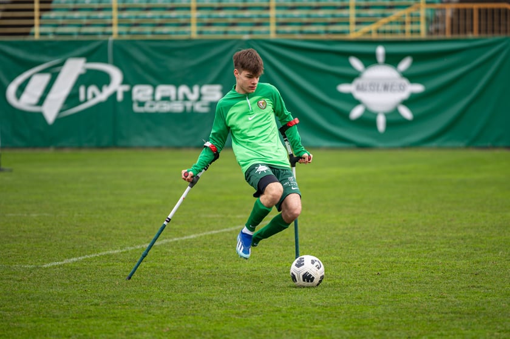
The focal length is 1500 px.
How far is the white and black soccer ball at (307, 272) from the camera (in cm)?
1114.8
